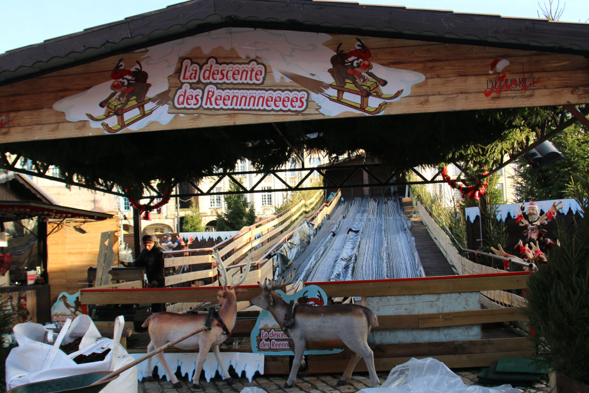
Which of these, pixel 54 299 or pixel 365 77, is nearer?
pixel 365 77

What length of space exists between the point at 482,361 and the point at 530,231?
14.1ft

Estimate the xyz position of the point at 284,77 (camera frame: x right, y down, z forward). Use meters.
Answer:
(-0.12, -1.38, 5.90)

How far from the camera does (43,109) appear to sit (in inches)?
242

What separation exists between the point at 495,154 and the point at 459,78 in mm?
4595

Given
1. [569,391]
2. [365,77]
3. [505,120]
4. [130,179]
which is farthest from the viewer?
[130,179]

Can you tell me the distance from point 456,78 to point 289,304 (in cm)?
331

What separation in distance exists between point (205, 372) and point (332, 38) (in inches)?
180

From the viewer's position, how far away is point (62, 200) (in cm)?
2879

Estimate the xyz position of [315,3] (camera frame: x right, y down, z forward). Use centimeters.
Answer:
(21, -206, 550)

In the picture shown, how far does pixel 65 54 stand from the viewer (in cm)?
557

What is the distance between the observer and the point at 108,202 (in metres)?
29.1

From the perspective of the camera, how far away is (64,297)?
867cm

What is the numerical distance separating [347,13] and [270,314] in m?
3.81

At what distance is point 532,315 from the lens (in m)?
5.40

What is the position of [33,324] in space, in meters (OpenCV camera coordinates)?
(-2.76, 1.36, 5.11)

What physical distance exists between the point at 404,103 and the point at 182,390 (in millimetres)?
4429

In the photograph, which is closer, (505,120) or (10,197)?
(505,120)

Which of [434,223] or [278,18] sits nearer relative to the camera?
[278,18]

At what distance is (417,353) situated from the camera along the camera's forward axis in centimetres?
664

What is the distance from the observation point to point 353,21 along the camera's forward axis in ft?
18.0

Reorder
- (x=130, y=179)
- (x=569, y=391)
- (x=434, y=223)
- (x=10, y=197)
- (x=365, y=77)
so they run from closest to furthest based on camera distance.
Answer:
(x=569, y=391), (x=365, y=77), (x=130, y=179), (x=10, y=197), (x=434, y=223)

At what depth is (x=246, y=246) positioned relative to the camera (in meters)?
17.7
